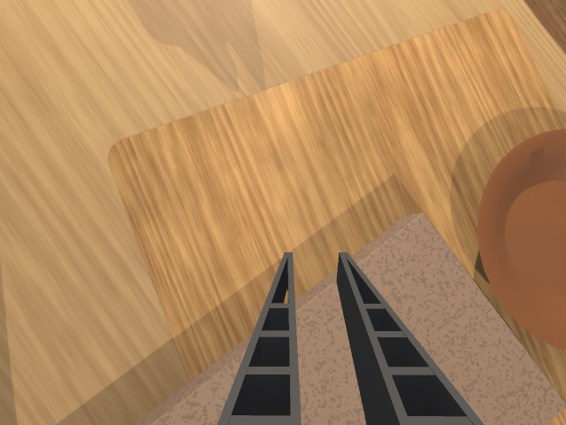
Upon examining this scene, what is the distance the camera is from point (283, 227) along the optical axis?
0.197 metres

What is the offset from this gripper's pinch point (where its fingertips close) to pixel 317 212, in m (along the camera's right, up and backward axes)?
(0.013, 0.018, -0.100)

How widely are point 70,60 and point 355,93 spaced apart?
0.629 feet

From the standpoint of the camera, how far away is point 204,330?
187 millimetres

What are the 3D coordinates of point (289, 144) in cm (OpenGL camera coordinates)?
(0.4, 4.6, -20.4)

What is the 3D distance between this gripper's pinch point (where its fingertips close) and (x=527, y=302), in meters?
0.177

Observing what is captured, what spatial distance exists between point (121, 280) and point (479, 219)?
226 millimetres

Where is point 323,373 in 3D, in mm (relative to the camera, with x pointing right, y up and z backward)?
(22, -88, -165)

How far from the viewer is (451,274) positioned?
0.177 meters

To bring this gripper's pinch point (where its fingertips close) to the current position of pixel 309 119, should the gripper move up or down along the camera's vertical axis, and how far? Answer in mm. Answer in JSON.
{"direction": "up", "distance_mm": 82}

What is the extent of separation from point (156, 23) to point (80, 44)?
0.051m

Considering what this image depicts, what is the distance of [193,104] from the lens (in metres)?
0.202

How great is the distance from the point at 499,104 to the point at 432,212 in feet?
0.317

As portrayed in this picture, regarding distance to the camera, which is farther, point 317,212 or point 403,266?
point 317,212

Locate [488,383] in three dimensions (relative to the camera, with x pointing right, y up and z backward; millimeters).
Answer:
(117, -98, -172)

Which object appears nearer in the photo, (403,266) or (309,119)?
(403,266)

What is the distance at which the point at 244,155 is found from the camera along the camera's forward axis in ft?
0.658

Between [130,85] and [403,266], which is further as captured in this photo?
[130,85]

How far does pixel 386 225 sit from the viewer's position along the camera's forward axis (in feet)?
0.667

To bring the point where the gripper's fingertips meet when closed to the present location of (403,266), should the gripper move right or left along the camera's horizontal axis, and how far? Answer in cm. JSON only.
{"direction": "right", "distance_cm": 6.0}

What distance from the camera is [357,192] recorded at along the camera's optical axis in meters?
0.204

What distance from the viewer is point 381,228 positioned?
0.665ft

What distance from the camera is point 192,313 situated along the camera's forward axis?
0.187 metres

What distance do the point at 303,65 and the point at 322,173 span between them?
7.9 cm

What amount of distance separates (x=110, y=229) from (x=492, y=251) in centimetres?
24.1
